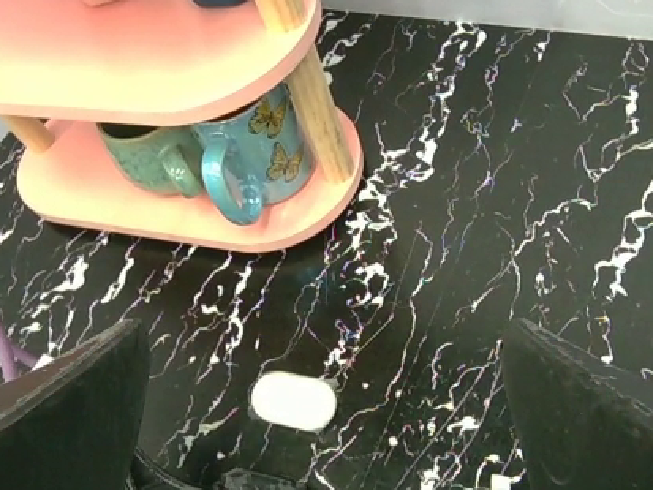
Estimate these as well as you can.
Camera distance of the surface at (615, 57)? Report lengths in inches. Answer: Its depth is about 23.3 inches.
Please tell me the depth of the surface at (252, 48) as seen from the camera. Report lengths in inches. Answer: It's roughly 16.7 inches from the lens.
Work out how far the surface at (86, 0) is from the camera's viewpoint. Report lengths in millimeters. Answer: I'd say 496 millimeters.
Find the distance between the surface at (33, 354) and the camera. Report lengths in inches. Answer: 22.7 inches.
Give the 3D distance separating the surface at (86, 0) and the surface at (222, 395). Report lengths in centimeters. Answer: Estimated: 33.7 centimeters.
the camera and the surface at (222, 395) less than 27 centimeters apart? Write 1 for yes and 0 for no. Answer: 0
